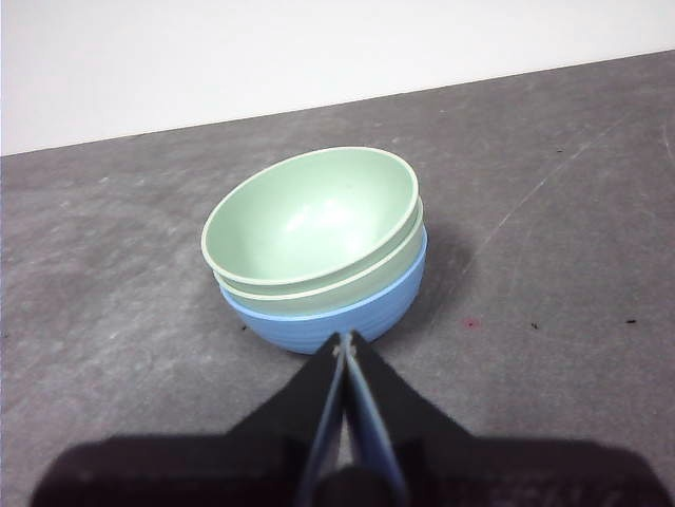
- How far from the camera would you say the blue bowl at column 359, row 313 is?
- 254 mm.
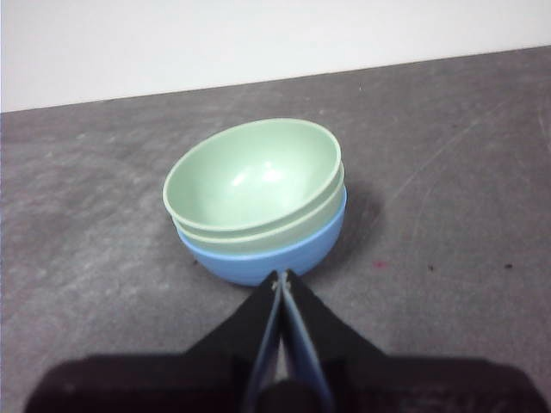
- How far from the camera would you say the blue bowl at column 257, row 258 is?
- 252 mm.
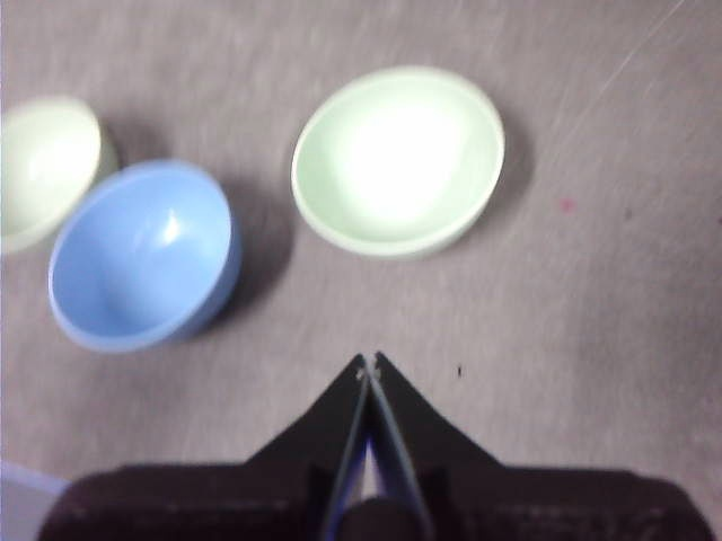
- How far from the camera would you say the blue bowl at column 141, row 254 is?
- 404 mm.
